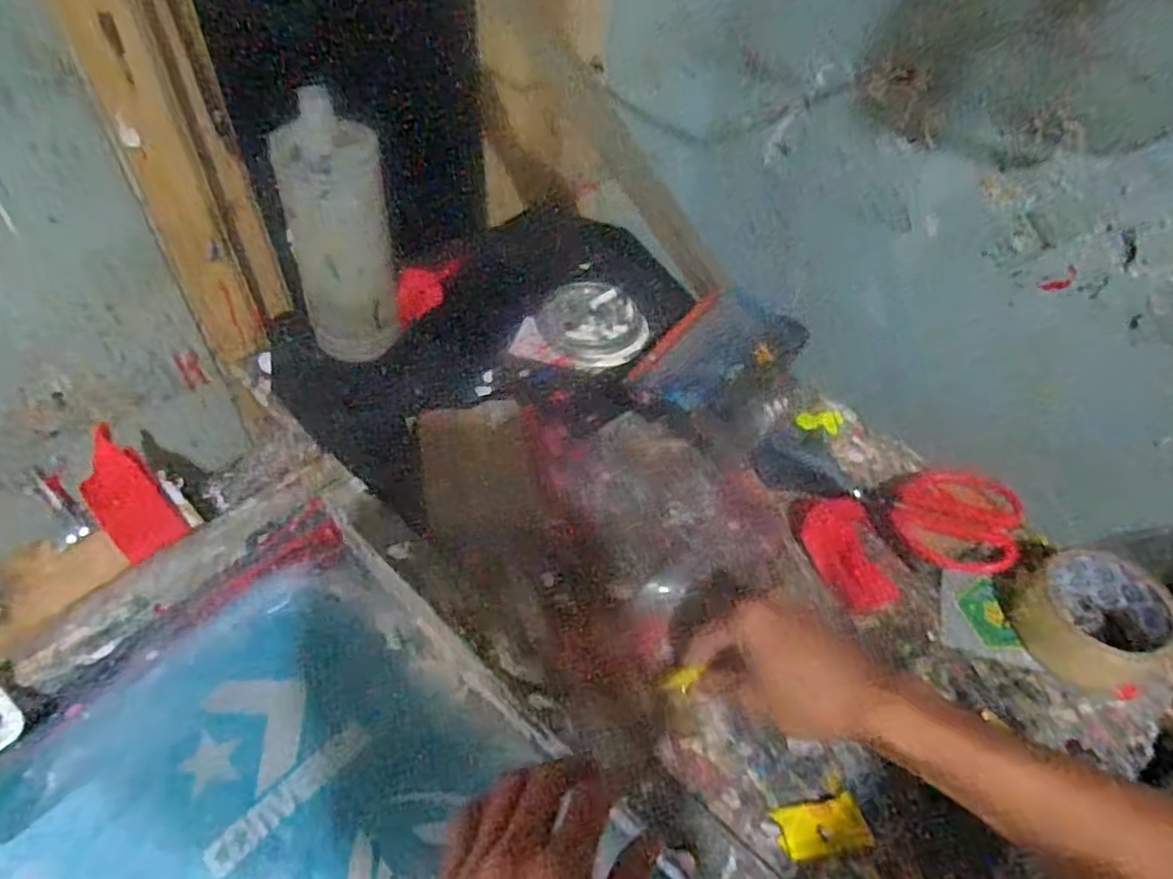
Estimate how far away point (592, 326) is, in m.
0.686
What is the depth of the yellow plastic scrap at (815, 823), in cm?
42.3
